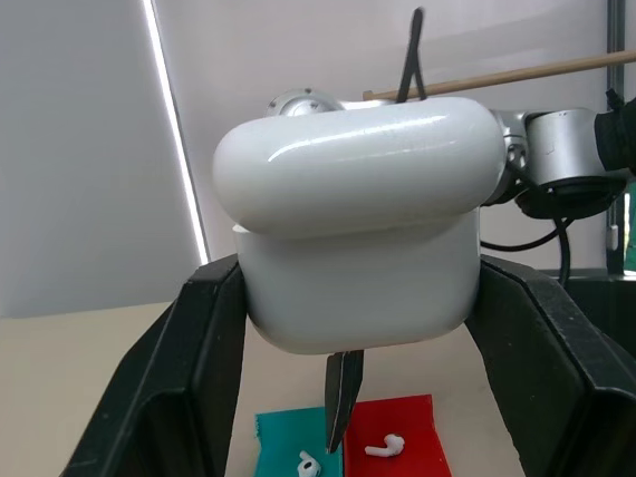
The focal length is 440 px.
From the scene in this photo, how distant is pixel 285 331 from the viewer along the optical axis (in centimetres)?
9.1

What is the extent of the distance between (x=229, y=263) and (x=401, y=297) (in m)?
0.037

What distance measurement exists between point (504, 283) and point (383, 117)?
0.038 metres

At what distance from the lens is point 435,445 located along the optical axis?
319 millimetres

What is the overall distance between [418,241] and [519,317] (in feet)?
0.073

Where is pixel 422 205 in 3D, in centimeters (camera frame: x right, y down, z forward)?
(1.8, -0.6, 7.5)

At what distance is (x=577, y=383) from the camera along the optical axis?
60mm

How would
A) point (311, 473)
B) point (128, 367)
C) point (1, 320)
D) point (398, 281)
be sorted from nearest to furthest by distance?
point (128, 367)
point (398, 281)
point (311, 473)
point (1, 320)

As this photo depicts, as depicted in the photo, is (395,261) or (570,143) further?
(570,143)

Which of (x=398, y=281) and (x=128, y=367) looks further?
(x=398, y=281)

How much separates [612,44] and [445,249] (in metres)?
1.033

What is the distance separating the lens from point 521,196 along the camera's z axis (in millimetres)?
323

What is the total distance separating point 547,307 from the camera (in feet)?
0.232

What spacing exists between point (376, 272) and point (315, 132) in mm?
31

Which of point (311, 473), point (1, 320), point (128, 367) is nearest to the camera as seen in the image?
point (128, 367)

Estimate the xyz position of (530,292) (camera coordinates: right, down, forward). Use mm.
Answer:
(37, 9, 75)

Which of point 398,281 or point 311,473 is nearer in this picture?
point 398,281

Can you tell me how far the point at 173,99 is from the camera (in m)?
1.137

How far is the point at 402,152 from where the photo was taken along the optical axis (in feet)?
0.233

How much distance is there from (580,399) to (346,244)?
4.5 cm

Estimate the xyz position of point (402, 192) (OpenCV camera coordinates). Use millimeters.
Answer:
(14, -8, 73)

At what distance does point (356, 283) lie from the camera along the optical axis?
0.088 metres

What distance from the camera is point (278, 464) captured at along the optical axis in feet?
1.067
